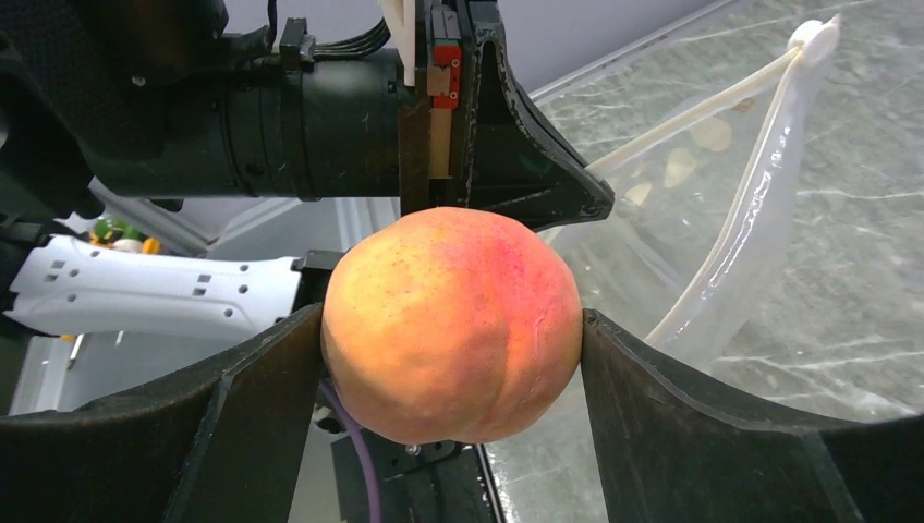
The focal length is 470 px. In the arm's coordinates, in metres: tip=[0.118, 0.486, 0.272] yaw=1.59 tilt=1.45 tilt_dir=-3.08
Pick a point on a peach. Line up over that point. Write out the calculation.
Peach: at (450, 340)
Going straight down, the gripper lands at: (452, 318)
Offset right in the image ≈ 0.012 m
Offset up in the image ≈ -0.020 m
Image right, in the arm's axes = (cos(yaw), sin(yaw)) = (cos(1.59), sin(1.59)) = (-0.019, 1.000)
Image up, in the arm's axes = (-sin(yaw), cos(yaw)) = (-1.000, -0.019)
Move = offset right × image right + offset up × image up = 0.012 × (-0.019, 1.000) + (-0.020) × (-1.000, -0.019) = (0.020, 0.012) m
Target = tip + move = (0.118, 0.486) + (0.020, 0.012) = (0.138, 0.498) m
Distance to move = √(0.020² + 0.012²) = 0.023 m
Already lined up (within 0.02 m)? 0.023 ≥ 0.02, so no
